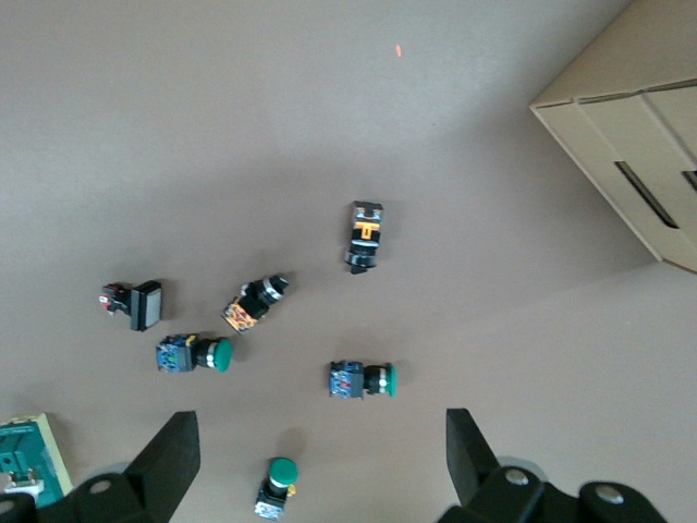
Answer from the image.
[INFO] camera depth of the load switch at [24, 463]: 0.50 meters
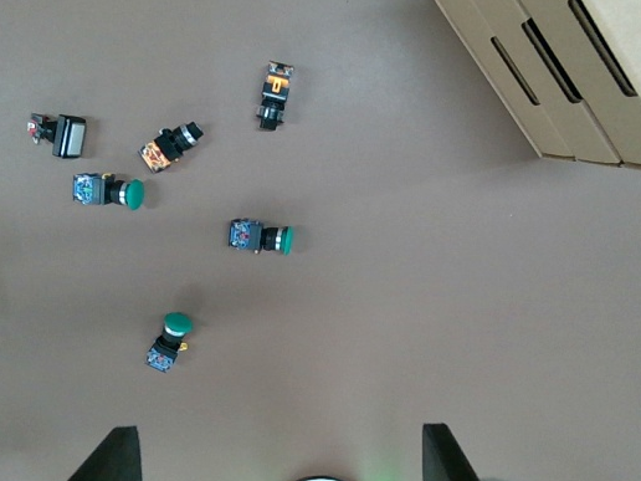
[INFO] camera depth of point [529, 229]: 0.64 meters
